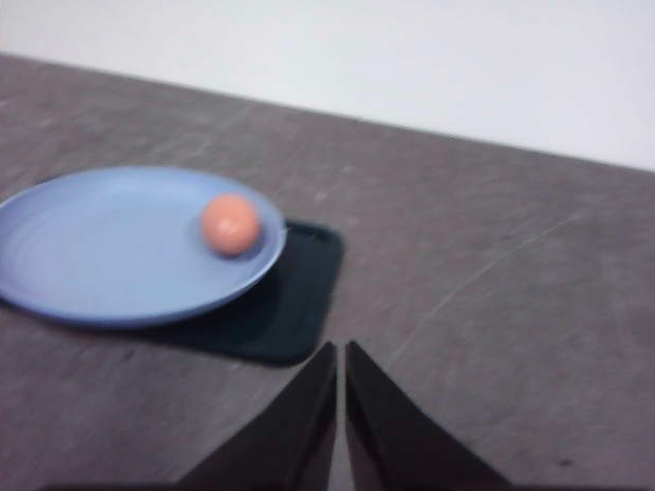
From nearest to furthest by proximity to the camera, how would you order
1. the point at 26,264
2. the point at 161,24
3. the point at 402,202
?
the point at 26,264
the point at 402,202
the point at 161,24

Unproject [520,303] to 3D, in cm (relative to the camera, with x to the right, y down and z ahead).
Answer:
(15.4, 4.6, 37.6)

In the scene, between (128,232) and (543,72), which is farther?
(543,72)

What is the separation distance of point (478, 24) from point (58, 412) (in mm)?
636

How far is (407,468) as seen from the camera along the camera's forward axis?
69 mm

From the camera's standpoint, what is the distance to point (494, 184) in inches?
22.57

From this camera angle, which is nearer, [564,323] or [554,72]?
[564,323]

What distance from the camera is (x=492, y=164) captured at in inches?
24.76

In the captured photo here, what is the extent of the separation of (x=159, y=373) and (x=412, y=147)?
472mm

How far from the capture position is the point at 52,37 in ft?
2.374

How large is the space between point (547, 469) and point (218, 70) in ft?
2.160

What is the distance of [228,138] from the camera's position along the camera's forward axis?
0.583 metres

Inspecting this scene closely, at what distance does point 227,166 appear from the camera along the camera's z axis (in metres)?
0.515

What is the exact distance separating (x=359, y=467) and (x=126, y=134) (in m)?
0.540

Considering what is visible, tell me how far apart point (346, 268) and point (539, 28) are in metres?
0.466

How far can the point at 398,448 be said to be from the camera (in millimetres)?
74

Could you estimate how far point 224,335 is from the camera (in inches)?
11.78

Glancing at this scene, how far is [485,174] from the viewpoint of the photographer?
1.966 ft

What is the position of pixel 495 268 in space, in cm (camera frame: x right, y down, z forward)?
(14.8, 2.0, 41.6)

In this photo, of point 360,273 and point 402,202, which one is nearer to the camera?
point 360,273

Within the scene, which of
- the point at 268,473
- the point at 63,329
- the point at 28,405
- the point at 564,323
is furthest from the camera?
the point at 564,323

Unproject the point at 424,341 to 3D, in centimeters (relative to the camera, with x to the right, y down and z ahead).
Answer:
(6.7, 6.6, 32.6)

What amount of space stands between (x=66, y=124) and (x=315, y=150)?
0.931ft
